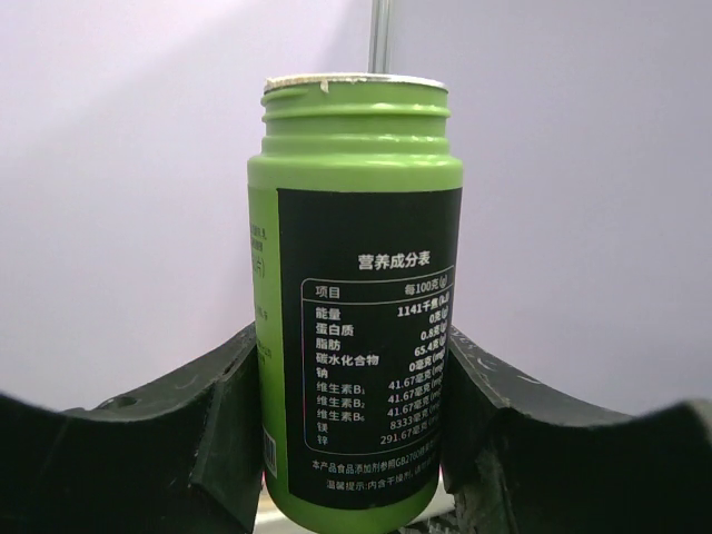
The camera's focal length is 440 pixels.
Seen from the camera, the spot at (611, 303) lies at a depth of 634mm.
As for the spot at (389, 457) and the spot at (628, 96), the farther away is the spot at (628, 96).
The estimated depth of the spot at (690, 131) from the camera is 540mm.
